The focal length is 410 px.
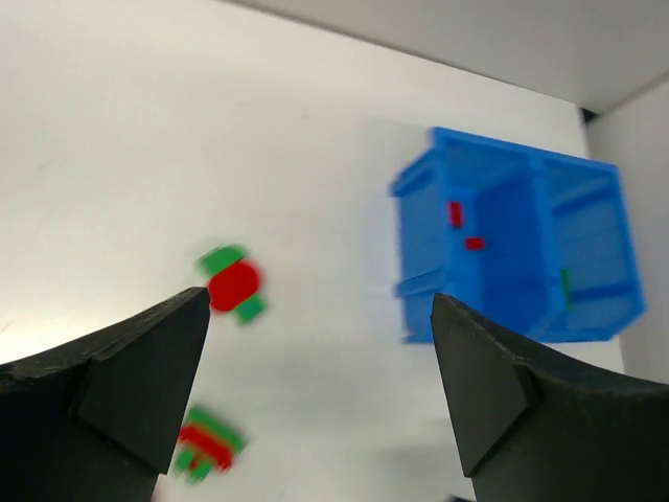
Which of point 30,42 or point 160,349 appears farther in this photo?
point 30,42

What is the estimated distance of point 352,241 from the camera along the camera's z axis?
0.514 metres

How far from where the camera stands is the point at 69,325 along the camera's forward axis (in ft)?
1.260

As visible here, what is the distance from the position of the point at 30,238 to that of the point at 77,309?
0.081 m

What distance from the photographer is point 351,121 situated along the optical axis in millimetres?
557

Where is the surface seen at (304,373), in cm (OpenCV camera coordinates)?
(-3.3, 13.1, 45.3)

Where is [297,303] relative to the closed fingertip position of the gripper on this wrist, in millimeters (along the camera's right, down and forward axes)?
(-36, 39, 319)

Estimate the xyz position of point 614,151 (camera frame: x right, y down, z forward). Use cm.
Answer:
(49.9, -18.5, 72.5)

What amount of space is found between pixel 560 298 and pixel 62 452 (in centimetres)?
49.9

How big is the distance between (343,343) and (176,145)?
0.968 ft

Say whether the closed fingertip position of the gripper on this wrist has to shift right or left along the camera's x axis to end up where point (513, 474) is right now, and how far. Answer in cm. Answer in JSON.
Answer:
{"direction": "right", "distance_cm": 4.2}

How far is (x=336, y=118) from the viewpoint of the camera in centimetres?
54.9

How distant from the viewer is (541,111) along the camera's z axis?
70.7 cm

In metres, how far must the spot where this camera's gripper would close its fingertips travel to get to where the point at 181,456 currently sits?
0.302

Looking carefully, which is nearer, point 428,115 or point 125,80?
point 125,80

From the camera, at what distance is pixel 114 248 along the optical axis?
41.4cm

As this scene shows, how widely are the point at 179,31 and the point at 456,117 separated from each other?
0.405 m

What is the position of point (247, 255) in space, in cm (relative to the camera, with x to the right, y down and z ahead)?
(-9.8, 0.1, 46.1)

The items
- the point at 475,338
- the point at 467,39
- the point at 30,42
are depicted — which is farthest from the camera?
the point at 467,39

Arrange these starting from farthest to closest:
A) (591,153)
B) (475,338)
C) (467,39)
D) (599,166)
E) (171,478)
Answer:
(591,153), (467,39), (599,166), (171,478), (475,338)

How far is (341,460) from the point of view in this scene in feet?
1.458

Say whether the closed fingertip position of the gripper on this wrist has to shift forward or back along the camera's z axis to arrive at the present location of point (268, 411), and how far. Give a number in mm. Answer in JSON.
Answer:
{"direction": "forward", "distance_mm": 280}

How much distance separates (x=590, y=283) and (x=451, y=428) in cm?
28.9

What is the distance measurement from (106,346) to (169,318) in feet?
0.087

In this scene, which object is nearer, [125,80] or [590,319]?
[125,80]

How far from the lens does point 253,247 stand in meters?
0.466

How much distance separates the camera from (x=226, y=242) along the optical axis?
0.456 metres
